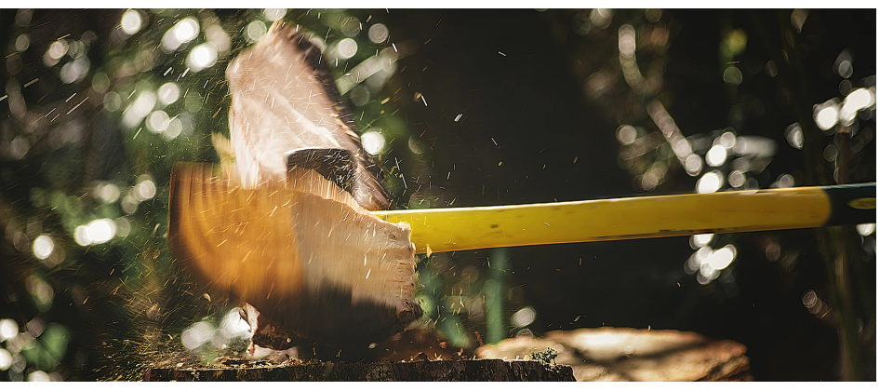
Determine whether the yellow axe handle located at <635, 217> is narrower than 2.6cm.
(A) Yes (B) No

(B) No

Looking at this picture, how long is the wooden log located at <370, 370>?
(A) 69.3cm (B) 23.0cm (C) 40.0cm (D) 120.3cm

(C) 40.0cm

Give an estimate of the distance between the wooden log located at <370, 370> and the yellow axe handle located at <635, 217>.
(A) 61.5cm (B) 43.4cm (C) 30.6cm (D) 87.3cm

(C) 30.6cm

How far from the camera would you say the wooden log located at <370, 370> is?
(A) 183.0cm (B) 92.7cm (C) 46.9cm (D) 23.8cm

(C) 46.9cm

please estimate depth for the yellow axe handle located at <635, 217>
(A) 32.8cm (B) 51.5cm (C) 20.9cm

(B) 51.5cm

